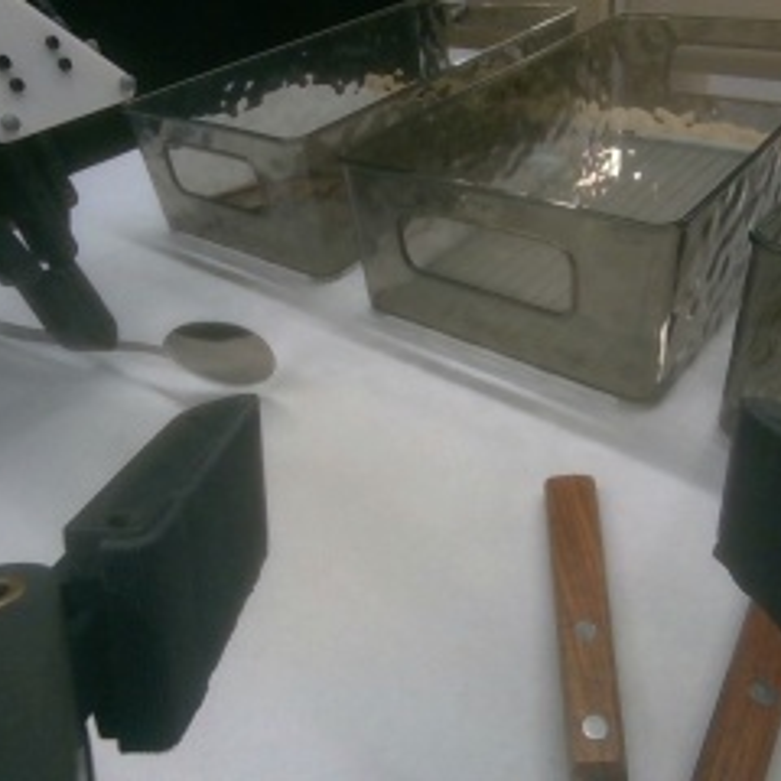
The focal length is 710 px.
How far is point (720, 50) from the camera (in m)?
0.42
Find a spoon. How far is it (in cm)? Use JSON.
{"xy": [216, 349], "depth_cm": 29.3}
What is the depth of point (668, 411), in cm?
26.7
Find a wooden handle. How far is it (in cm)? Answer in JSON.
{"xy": [571, 493], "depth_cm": 22.8}
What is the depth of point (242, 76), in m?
0.46
